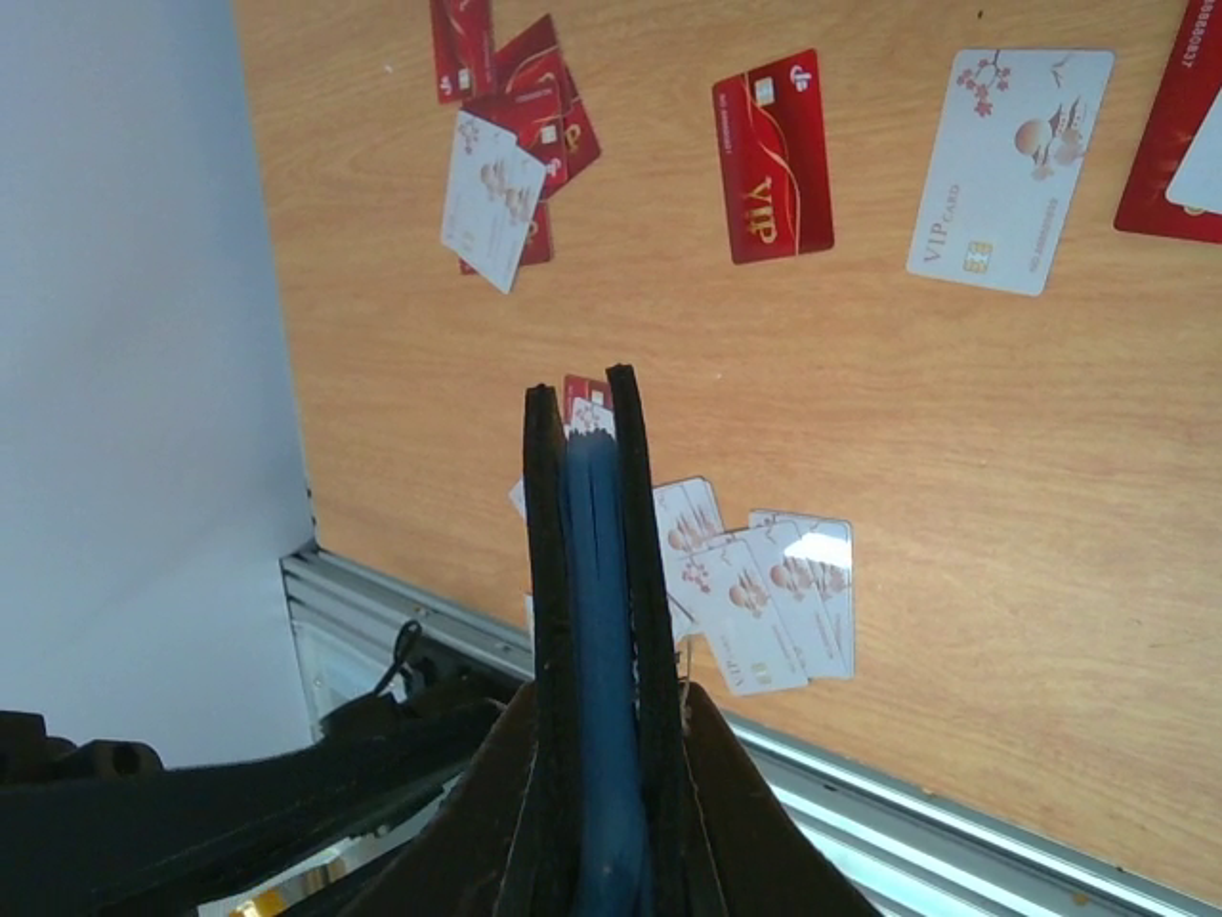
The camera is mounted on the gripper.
Input: In a horizontally mirrored copy of this shot, the red card at [766, 109] sits on which side of the white card at [1020, 109], right or left?
Output: right
Input: Seen from the reverse side of a transparent slide of this photo, which side of the white card at [1020, 109] is the red card at [766, 109] on: right or left?
Output: right
